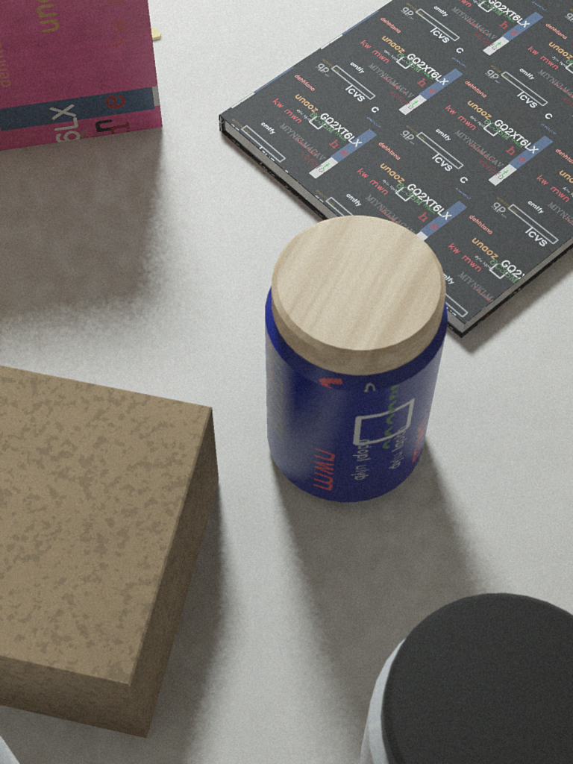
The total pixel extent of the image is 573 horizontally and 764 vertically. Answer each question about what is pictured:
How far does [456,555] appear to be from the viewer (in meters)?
0.52

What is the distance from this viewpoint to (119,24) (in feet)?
1.89

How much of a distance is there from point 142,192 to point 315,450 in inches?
7.49

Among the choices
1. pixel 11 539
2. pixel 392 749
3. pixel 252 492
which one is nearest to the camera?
pixel 392 749

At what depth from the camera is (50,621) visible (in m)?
0.44

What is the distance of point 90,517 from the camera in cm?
45.9

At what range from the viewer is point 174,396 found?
1.833 ft

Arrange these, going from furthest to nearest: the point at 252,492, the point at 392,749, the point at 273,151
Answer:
the point at 273,151
the point at 252,492
the point at 392,749

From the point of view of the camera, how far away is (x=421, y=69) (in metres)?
0.64

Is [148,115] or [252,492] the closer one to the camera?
[252,492]

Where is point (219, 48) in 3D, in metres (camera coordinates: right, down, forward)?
(-0.035, -0.175, 0.668)

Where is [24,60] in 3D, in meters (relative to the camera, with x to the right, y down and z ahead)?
(-0.120, -0.147, 0.584)

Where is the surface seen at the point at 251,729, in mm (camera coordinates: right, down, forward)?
(-13, 132, 483)

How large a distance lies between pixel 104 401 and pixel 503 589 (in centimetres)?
17.6

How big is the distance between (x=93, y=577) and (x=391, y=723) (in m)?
0.14

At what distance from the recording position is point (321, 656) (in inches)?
19.60

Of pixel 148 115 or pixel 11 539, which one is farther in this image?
pixel 148 115

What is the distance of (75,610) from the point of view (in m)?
0.44

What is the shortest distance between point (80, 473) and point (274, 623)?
0.331 feet

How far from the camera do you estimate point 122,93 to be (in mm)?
613

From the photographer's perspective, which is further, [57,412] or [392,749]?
[57,412]

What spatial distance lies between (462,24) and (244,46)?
0.11m

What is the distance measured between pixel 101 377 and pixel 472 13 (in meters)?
0.28
